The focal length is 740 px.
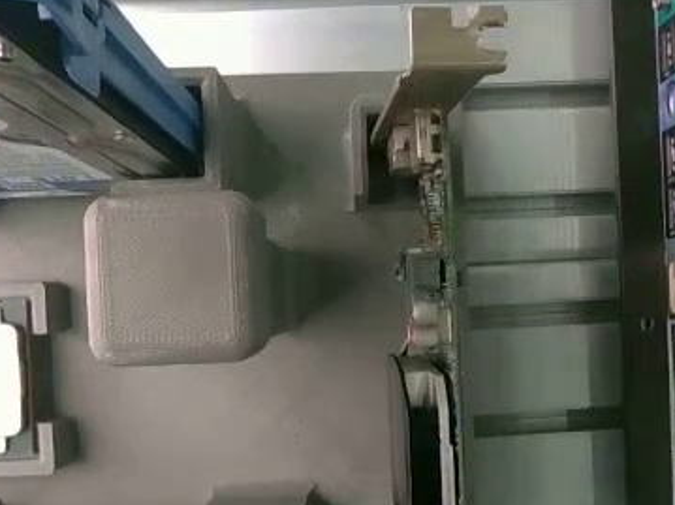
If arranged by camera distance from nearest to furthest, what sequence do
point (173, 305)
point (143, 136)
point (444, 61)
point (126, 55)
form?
1. point (173, 305)
2. point (444, 61)
3. point (126, 55)
4. point (143, 136)

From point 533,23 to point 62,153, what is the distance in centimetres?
16.9

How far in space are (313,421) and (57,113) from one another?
0.143 meters

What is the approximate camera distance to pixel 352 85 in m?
0.268

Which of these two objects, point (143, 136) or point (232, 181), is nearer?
point (143, 136)

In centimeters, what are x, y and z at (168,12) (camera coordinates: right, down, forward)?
(-6.0, -8.5, 27.8)

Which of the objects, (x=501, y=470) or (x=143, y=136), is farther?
(x=501, y=470)

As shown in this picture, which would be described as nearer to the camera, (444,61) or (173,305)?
(173,305)

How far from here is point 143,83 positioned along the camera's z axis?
180 millimetres

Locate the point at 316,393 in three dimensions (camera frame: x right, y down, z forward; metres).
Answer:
(-0.007, 0.051, 0.263)

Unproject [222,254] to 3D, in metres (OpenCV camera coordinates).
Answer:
(-0.019, 0.001, 0.125)

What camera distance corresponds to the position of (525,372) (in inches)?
10.43

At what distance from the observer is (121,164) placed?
0.696 feet

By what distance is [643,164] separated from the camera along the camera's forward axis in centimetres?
24.9

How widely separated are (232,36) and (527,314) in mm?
146

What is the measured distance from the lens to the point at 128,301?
125 mm

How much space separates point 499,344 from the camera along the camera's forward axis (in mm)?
266

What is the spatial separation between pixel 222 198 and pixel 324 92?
0.492 ft

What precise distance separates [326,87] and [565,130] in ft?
0.287

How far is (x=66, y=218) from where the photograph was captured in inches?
10.53

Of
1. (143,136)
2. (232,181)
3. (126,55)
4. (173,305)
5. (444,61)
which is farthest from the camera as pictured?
(232,181)

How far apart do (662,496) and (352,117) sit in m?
0.166

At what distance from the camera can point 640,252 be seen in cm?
24.8
